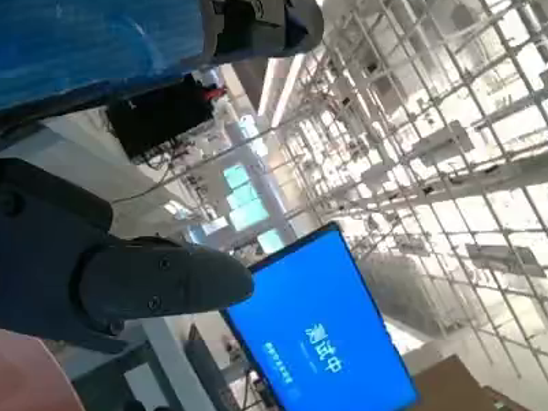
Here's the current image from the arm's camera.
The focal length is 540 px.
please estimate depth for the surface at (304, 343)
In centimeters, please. 129.5
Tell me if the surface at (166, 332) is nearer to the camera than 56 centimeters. No.
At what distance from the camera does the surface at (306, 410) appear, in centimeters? 131.4
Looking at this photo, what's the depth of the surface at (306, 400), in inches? 51.6
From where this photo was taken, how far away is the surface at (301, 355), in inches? 51.1
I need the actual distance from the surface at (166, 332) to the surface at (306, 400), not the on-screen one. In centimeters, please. 41.7
